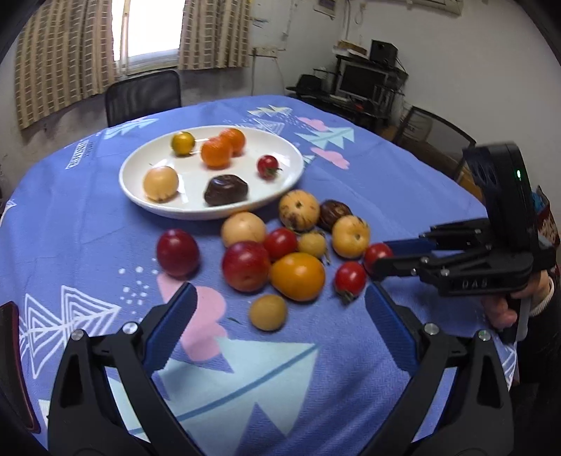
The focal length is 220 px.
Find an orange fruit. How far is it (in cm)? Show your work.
Location: (297, 276)
Edges: (272, 264), (323, 287)
Size in pixels = √((323 − 272)² + (287 − 264)²) = 56 px
Physical size ≈ 4.2 cm
Distance = focal length × physical size ÷ size in pixels = 220 × 4.2 ÷ 56 = 16.5 cm
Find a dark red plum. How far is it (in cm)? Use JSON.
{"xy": [177, 252], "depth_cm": 15.5}
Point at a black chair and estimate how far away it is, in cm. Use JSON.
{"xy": [143, 94], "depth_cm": 79.9}
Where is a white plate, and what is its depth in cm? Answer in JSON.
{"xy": [277, 143], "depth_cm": 33.8}
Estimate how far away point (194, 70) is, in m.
1.046
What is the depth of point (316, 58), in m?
1.440
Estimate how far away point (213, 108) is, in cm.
53.9
